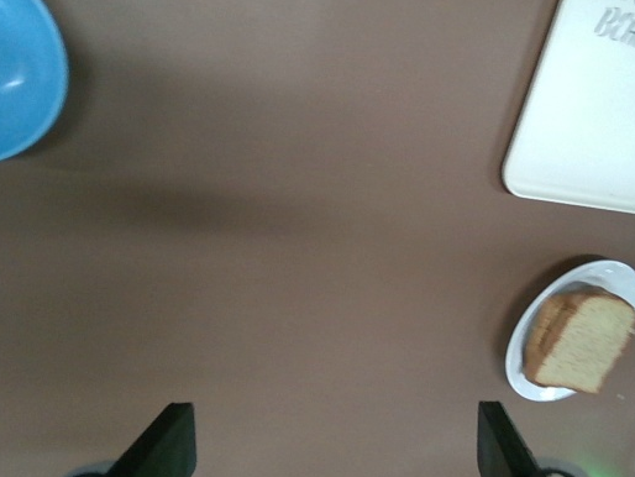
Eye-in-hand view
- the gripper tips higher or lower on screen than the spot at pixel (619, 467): higher
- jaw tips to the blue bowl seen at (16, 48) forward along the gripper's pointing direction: 15.6 centimeters
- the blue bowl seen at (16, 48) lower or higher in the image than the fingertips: higher
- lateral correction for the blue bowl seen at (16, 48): 21.7 centimeters to the left
